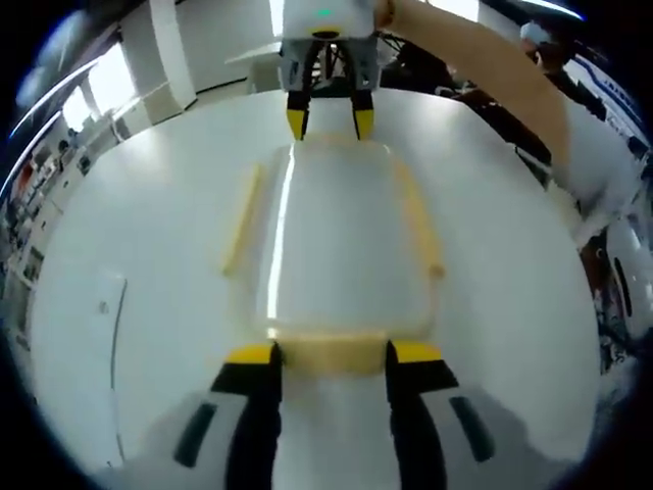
Which object lies further away from the lens, the spot at (345, 190) or the spot at (160, 165)?
Answer: The spot at (160, 165).
How far from the camera would you say the spot at (193, 362) is? No need to be exact.
Answer: 11 cm.
The spot at (312, 328) vs the spot at (390, 92): is the first one nearer the camera? (Y/N)
Answer: Y.
Could you figure out which of the spot at (495, 252) and the spot at (289, 385) is farther away?
Answer: The spot at (495, 252).
Please estimate how far the spot at (345, 190) lies from the spot at (495, 252). No need to be exact.
Answer: 15 cm.
